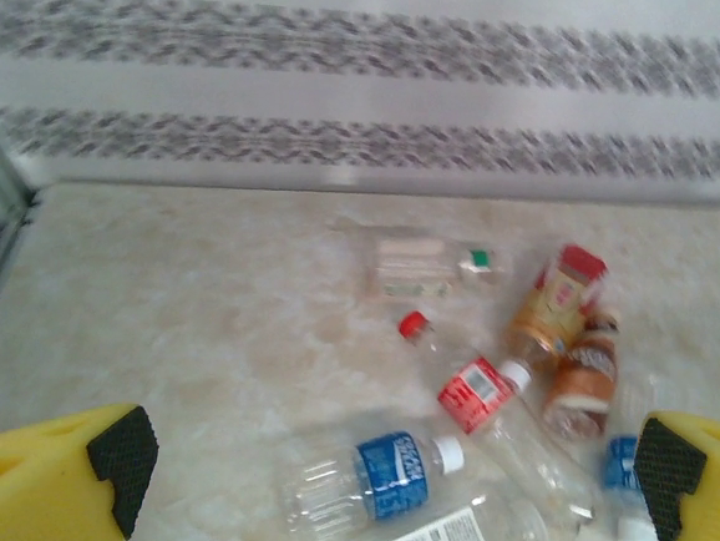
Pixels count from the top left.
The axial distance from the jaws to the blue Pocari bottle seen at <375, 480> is 20 cm.
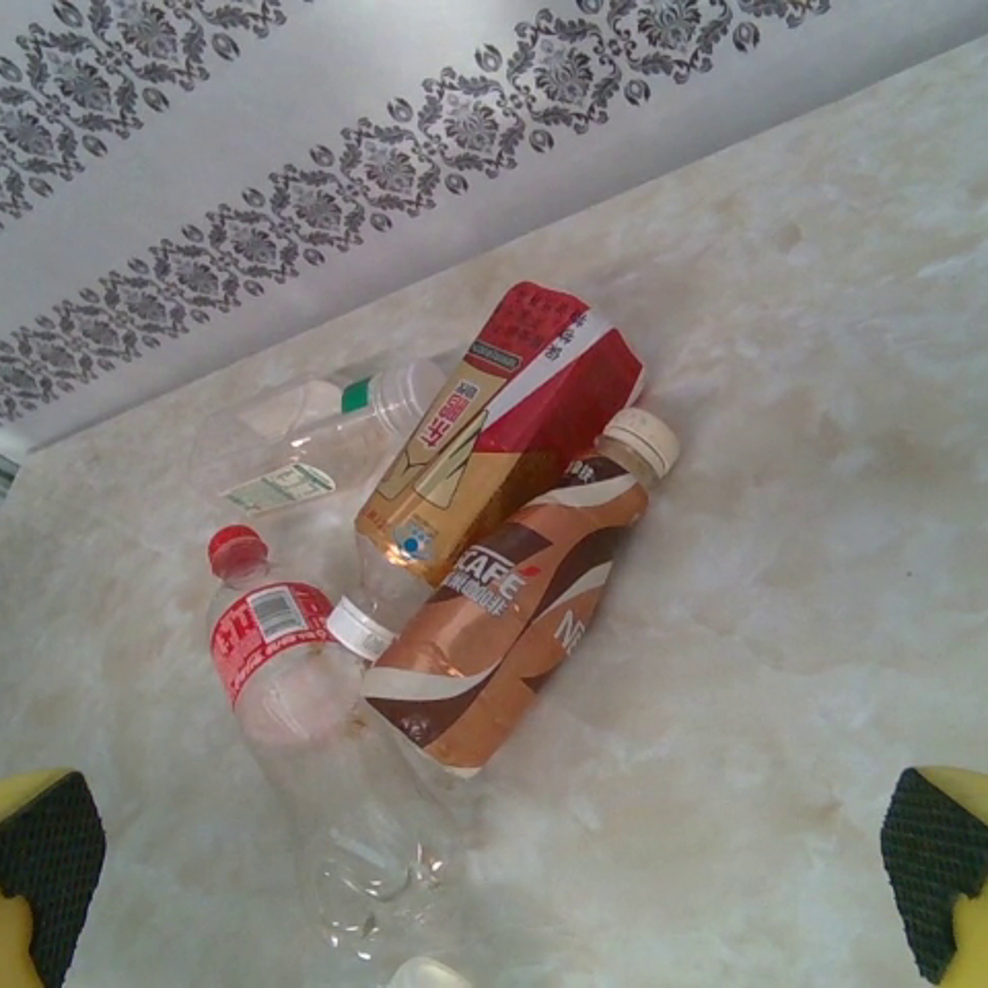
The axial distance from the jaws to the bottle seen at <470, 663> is 17 cm.
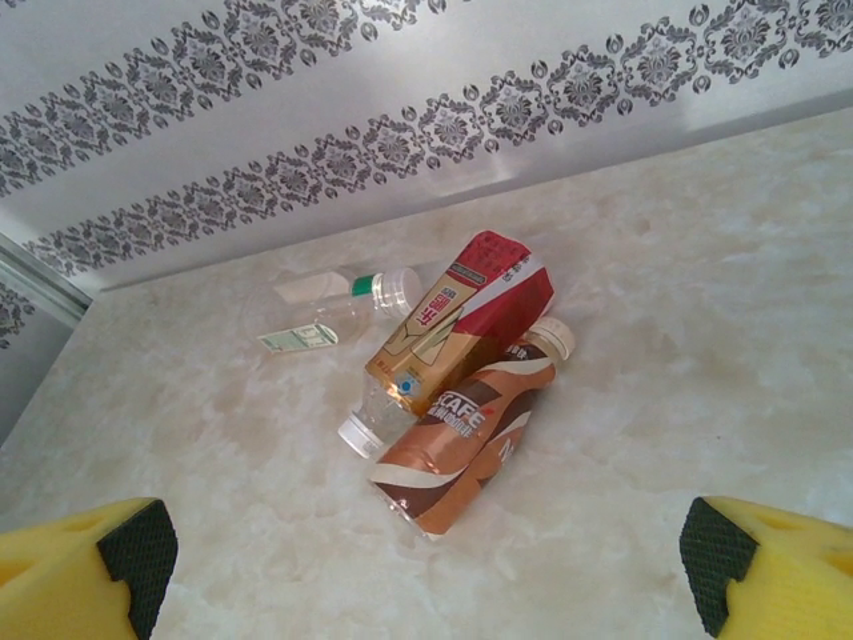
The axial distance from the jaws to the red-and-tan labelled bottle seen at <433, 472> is 16 cm.
